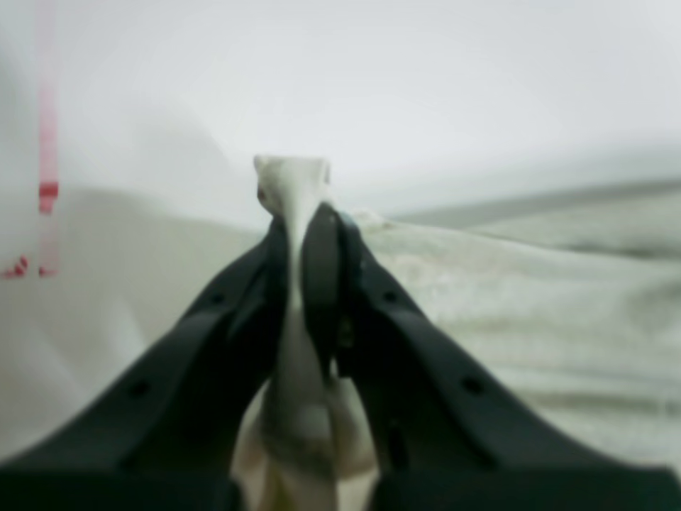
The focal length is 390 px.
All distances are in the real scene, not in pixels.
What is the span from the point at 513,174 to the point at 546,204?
0.02m

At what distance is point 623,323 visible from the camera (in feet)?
0.55

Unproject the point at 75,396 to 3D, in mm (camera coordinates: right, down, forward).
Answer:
(-131, 70, 178)

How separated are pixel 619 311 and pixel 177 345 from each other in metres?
0.18

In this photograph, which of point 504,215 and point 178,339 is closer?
point 178,339

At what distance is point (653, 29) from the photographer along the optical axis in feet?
0.67

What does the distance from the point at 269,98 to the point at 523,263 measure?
148mm

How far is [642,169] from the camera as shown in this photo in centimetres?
17.8

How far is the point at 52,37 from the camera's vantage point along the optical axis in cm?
20.9

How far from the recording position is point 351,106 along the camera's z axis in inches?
7.90

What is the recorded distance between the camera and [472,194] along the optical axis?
189 mm

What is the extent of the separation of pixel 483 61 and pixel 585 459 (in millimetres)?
200

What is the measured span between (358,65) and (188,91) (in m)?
0.09

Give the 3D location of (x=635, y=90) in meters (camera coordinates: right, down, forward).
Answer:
(0.143, -0.080, 0.199)

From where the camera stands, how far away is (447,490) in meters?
0.04

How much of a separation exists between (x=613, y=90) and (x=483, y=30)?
7.0 centimetres

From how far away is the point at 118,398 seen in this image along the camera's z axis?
0.06 meters

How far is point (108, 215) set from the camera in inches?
7.58

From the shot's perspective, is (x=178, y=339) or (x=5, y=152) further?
(x=5, y=152)

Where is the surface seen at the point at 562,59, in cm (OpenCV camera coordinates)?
(11.1, -9.9, 20.3)
